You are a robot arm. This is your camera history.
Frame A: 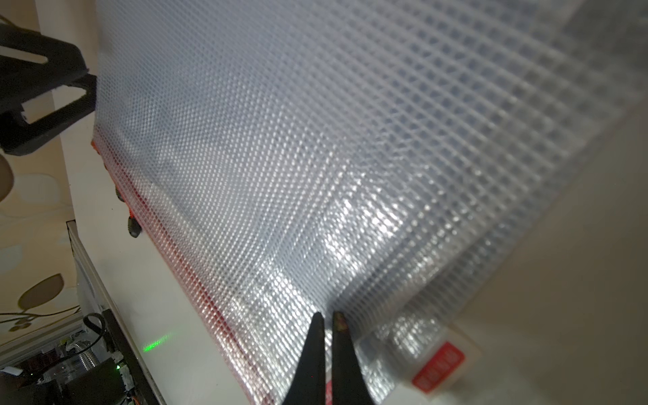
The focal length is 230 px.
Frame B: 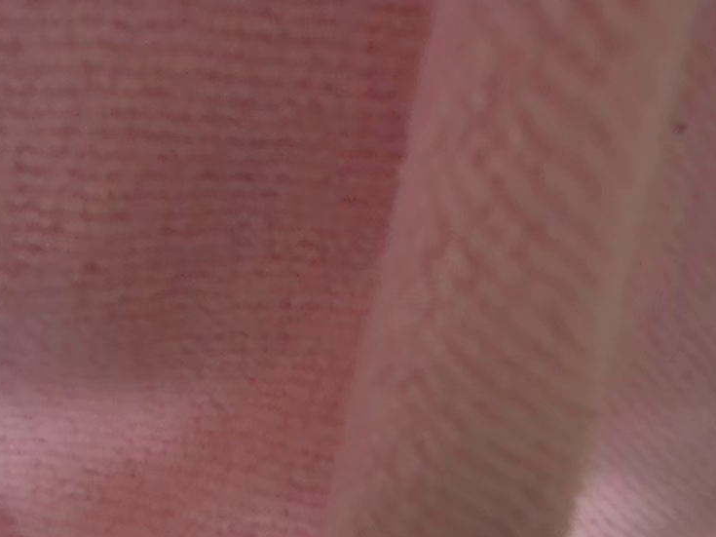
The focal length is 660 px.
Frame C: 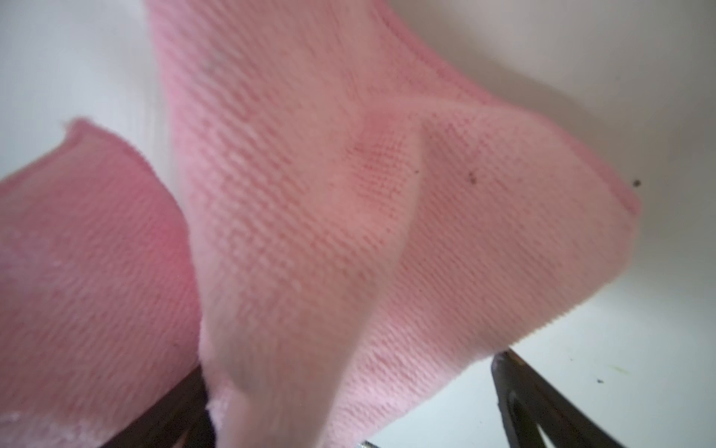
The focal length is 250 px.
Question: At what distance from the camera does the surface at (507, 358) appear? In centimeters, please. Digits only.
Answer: 8.6

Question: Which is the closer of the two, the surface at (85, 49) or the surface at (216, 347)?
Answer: surface at (216, 347)

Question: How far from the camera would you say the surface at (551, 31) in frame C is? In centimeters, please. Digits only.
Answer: 7.8

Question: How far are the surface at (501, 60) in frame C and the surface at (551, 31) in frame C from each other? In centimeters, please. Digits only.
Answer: 1.5

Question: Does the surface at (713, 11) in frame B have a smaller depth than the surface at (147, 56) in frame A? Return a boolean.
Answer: True

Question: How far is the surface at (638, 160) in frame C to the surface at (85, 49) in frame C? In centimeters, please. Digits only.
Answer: 21.8

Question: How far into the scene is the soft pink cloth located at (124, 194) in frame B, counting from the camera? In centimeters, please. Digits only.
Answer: 7.3

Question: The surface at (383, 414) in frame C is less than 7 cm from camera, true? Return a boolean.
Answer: False

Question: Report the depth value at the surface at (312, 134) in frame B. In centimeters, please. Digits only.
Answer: 7.7

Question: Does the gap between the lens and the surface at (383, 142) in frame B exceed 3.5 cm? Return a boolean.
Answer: True

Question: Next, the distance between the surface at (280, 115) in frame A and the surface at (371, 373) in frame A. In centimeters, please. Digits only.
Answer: 9.5

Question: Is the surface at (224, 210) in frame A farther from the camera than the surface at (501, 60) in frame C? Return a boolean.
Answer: True

